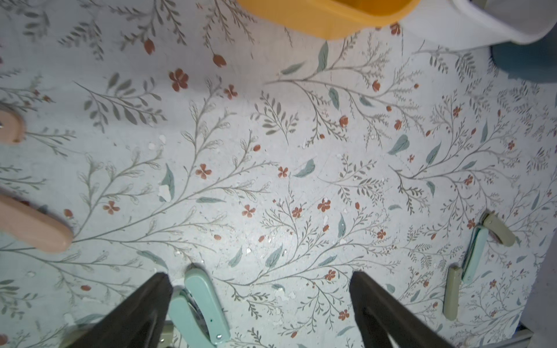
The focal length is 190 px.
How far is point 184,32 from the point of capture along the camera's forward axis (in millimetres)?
166

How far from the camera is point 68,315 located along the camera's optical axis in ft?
0.627

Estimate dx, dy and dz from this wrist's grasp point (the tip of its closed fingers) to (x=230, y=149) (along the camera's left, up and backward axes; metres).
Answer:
(0.035, 0.072, -0.099)

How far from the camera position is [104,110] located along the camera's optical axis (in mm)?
164

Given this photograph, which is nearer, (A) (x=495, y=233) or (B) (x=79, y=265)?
(B) (x=79, y=265)

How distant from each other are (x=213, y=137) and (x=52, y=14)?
14.1 centimetres

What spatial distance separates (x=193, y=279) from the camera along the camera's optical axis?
205 mm

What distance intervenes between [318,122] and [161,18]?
6.55 inches

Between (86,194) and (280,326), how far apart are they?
265 mm

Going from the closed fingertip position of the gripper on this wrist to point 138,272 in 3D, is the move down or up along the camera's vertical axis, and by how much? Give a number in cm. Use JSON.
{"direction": "down", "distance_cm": 4.4}

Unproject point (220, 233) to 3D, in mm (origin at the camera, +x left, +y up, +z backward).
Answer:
(48, -62, -210)

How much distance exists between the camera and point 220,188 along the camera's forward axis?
0.656ft

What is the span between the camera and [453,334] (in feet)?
1.234

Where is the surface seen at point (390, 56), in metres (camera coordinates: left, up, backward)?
(-0.140, 0.122, -0.218)

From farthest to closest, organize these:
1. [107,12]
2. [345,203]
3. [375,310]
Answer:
[345,203] > [107,12] > [375,310]

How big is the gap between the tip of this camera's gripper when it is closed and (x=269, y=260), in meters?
0.145

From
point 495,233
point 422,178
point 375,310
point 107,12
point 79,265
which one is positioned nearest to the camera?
point 375,310

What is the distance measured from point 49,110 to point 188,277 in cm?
18.2

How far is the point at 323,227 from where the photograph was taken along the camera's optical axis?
24.5 centimetres

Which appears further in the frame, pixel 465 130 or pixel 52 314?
pixel 465 130

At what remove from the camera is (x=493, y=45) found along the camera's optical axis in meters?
0.255

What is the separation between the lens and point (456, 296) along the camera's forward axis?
1.109ft

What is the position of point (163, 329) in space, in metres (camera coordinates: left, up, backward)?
(0.111, -0.162, -0.215)

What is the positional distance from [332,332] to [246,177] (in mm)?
261

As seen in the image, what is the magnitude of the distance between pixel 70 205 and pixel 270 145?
0.188 m

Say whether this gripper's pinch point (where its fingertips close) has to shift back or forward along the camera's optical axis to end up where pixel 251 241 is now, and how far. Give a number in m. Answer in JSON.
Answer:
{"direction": "forward", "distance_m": 0.125}

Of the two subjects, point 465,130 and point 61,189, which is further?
point 465,130
